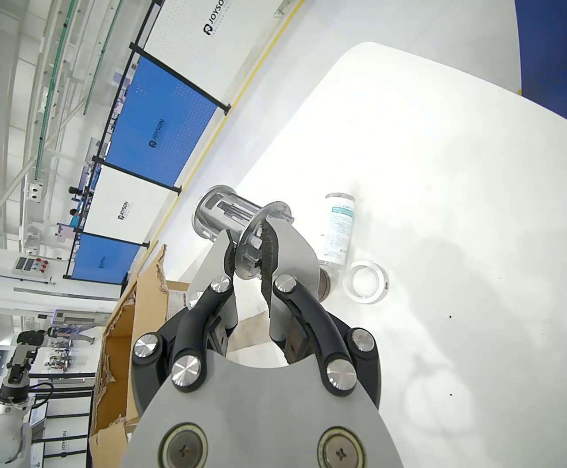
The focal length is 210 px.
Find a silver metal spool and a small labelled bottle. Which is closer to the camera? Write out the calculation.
Silver metal spool: at (219, 212), depth: about 15.9 cm
Small labelled bottle: at (339, 228), depth: about 26.0 cm
Comparison: 15.9 < 26.0
Closer to the camera: silver metal spool
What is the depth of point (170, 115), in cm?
252.3
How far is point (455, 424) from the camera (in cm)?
15.7
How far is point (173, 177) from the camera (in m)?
3.107
